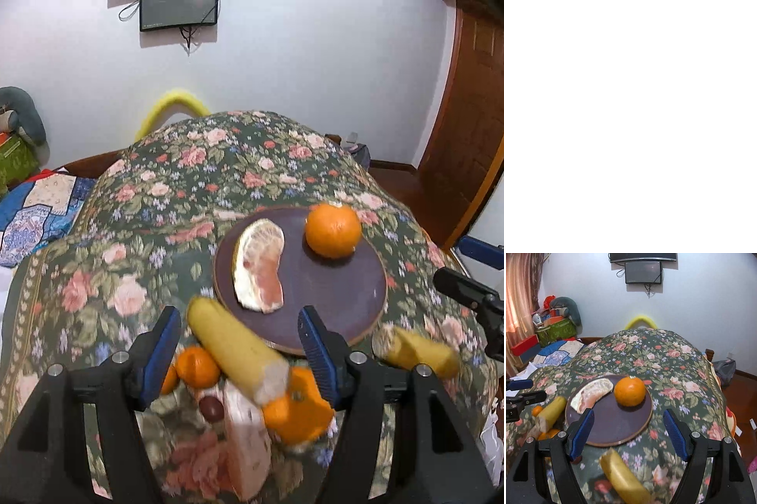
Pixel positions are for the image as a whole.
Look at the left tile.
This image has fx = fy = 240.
Q1. Please report the distance between the lens and the banana located at (236,353). Give it in centimeters. Roughly is fine. Tell me briefly.
A1. Somewhere near 15 cm.

Q2. What's the range from the camera to the spot at pixel (385,429) (centimeters)? Roughly is fine. Tell me briefly.
A2. It's 14 cm away.

Q3. The spot at pixel (192,105) and the spot at pixel (277,305): which is further from the camera? Tell me briefly.
A3. The spot at pixel (192,105) is further away.

Q4. Say which is nearer to the lens: the spot at pixel (343,365) or the spot at pixel (315,62). Tell me briefly.
A4. the spot at pixel (343,365)

